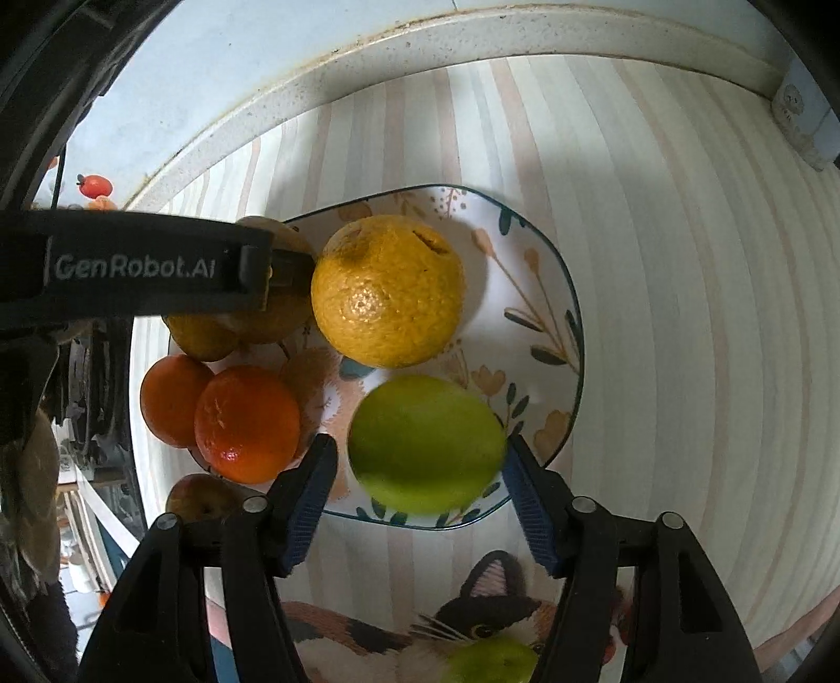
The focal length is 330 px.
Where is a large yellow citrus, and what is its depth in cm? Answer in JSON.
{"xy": [389, 289], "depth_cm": 9.9}
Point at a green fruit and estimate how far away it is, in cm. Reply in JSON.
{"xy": [426, 442], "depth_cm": 9.4}
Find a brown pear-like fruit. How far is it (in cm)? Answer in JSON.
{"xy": [202, 497], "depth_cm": 16.8}
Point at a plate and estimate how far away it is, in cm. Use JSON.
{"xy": [525, 316], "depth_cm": 13.4}
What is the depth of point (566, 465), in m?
0.14
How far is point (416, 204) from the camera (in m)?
0.14
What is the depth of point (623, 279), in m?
0.13
